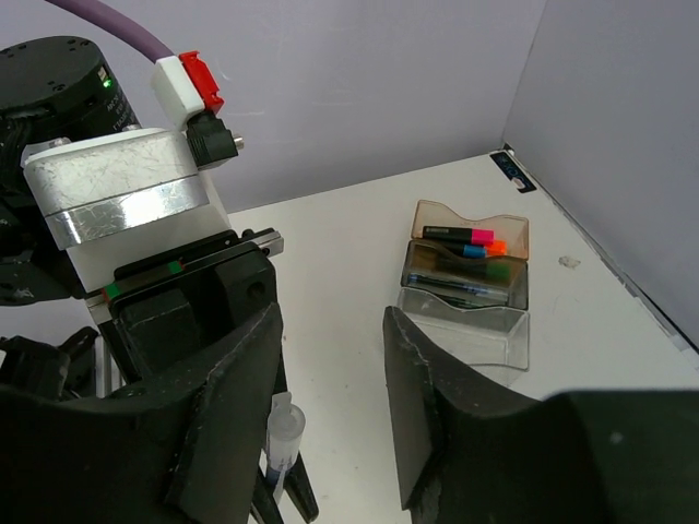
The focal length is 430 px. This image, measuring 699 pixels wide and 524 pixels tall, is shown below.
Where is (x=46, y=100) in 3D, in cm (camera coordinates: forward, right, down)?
(16.4, -11.8, -6.5)

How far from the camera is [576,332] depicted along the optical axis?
0.577 metres

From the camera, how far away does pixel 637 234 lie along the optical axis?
2.012ft

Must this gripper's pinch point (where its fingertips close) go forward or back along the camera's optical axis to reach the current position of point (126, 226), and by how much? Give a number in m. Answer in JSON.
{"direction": "back", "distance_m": 0.032}

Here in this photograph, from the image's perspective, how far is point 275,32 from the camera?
1.815 ft

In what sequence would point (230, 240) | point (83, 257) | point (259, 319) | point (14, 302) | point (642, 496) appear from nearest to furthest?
point (642, 496) → point (259, 319) → point (83, 257) → point (230, 240) → point (14, 302)

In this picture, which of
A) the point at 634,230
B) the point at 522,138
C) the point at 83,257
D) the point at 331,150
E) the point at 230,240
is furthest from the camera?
the point at 522,138

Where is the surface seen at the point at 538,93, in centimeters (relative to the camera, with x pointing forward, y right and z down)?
(71.9, 32.1, -29.7)

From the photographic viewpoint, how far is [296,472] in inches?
7.45

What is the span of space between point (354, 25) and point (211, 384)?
61.4cm

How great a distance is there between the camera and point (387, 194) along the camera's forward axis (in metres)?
0.736

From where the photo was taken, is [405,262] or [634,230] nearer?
[405,262]

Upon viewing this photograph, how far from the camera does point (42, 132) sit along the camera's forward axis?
171 mm

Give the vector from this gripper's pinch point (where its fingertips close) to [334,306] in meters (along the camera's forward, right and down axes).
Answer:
(0.453, -0.015, 0.036)

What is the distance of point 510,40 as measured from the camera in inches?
26.73

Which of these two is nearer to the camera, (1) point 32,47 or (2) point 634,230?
(1) point 32,47

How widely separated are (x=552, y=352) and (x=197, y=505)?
1.880ft

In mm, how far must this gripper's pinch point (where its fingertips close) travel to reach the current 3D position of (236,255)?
52

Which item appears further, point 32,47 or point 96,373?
point 96,373

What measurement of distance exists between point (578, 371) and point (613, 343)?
0.073 metres

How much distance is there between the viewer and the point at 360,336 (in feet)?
1.884

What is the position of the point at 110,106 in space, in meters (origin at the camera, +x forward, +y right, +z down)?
(0.183, -0.103, -0.070)

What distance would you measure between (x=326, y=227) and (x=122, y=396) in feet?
2.052

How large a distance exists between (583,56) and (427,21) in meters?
0.233

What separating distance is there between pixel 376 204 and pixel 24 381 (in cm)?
52.3

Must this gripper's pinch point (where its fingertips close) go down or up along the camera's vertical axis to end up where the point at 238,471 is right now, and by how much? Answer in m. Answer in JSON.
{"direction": "down", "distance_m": 0.027}

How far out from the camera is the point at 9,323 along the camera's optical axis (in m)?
0.580
